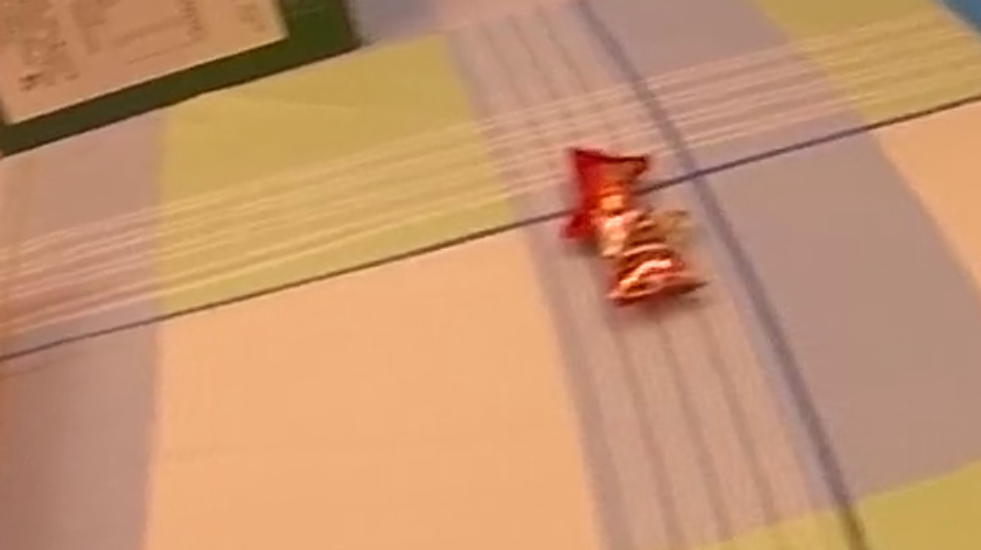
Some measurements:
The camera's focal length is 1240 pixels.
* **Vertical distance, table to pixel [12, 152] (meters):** 0.000
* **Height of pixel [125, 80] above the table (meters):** 0.022
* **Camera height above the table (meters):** 0.288
